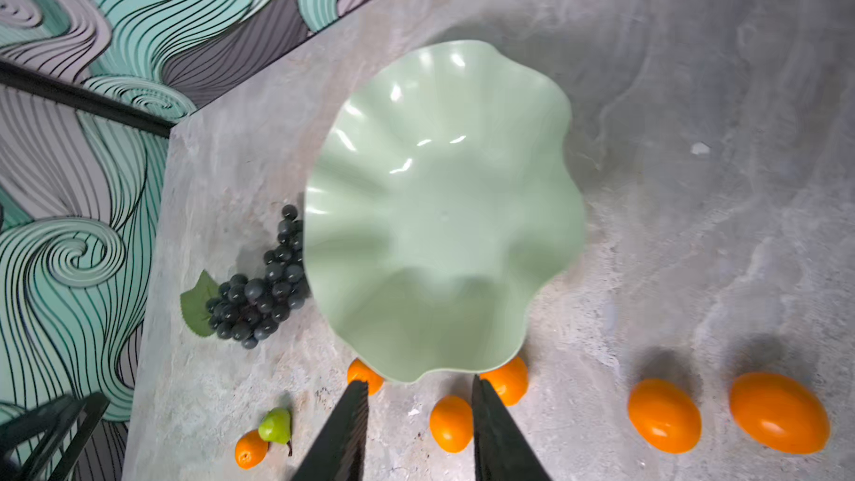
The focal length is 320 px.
- To move the pear onto the spot of the orange @ (665, 416) by the shortest path, which way does it go in the image, left or right? Answer in JSON.
- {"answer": "right"}
- If the picture were rotated 270 degrees clockwise, would the pear appear below or above the orange @ (665, 416)? Answer in JSON.
- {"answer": "below"}
- Which wording, closer to or farther from, turns 'the orange @ (665, 416) is ___ the lens than the pear' into a correct statement? Answer in JSON.
- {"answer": "closer to"}
- Suppose the pear and the orange @ (665, 416) traded spots. Would the pear then be nearer the camera than the orange @ (665, 416)? Answer in JSON.
- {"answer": "yes"}
